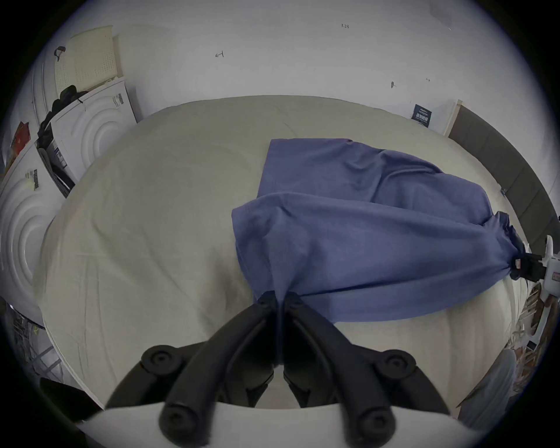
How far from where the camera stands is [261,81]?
0.67 meters

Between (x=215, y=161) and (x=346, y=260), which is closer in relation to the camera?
(x=346, y=260)

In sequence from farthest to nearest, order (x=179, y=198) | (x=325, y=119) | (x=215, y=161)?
(x=325, y=119) > (x=215, y=161) > (x=179, y=198)

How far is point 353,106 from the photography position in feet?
1.98

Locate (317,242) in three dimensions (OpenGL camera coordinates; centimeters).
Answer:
(3.6, -1.7, -15.7)

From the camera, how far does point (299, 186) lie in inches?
8.05

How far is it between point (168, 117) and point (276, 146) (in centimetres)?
66.2

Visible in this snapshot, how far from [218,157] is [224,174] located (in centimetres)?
6.0

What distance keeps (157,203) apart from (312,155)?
0.796ft

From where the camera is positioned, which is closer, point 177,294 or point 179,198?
point 177,294

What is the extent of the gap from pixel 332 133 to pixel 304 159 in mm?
171

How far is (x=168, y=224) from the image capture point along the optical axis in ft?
0.58

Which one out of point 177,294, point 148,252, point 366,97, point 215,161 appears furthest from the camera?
point 366,97

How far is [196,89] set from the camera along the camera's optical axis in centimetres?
66.0

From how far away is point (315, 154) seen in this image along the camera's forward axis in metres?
0.24

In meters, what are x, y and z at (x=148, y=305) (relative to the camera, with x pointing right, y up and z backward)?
(-0.135, -0.082, -0.120)

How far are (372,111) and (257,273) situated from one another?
895mm

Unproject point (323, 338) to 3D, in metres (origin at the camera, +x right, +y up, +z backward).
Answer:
(0.019, -0.049, -0.059)

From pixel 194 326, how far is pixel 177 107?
106.6 cm

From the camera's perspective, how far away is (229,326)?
6.8cm

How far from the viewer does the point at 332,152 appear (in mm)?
239

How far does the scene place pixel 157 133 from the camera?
0.40 m

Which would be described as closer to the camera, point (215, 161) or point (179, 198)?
point (179, 198)
